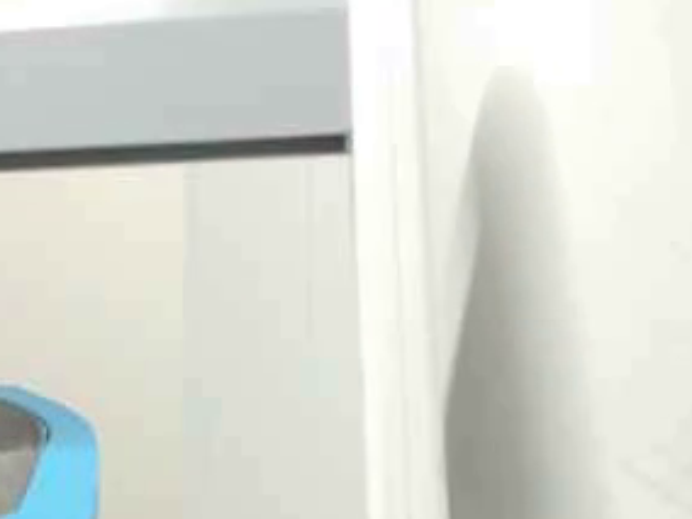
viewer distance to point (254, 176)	19.2 inches
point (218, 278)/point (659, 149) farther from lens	Point (218, 278)
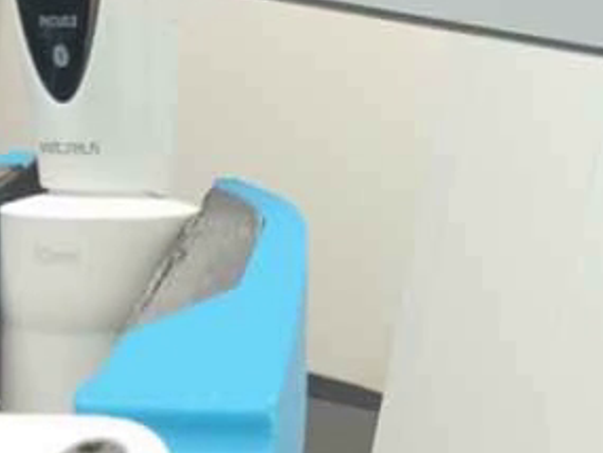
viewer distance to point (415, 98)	39.1 inches
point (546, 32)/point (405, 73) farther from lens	Point (405, 73)
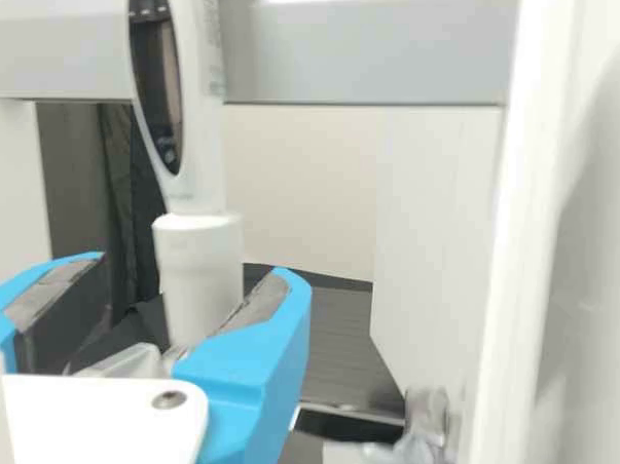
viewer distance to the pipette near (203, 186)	6.1 inches
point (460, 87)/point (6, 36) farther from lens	Point (6, 36)
